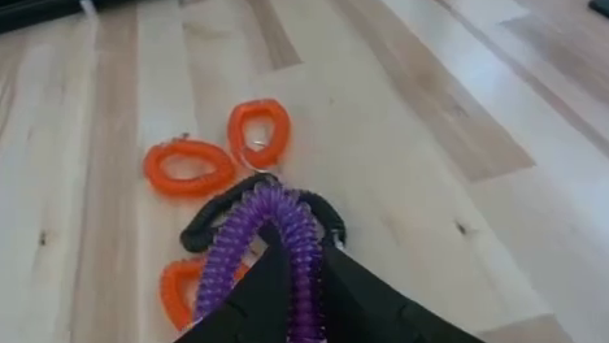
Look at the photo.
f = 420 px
Of the purple spring keychain at column 299, row 248 and the point at column 323, row 44, which has the smaller depth?
the purple spring keychain at column 299, row 248
I'd like to know which is nearer the camera: the point at column 296, row 168 or the point at column 134, row 91.
the point at column 296, row 168
What is the distance between the camera and the point at column 318, row 296?
10.0 cm
The point at column 318, row 296 to the purple spring keychain at column 299, row 248, how far?
1.4 cm
depth of the point at column 217, row 176
25.4 cm
The point at column 74, row 198 and the point at column 379, row 25: which is further from the camera?
the point at column 379, row 25
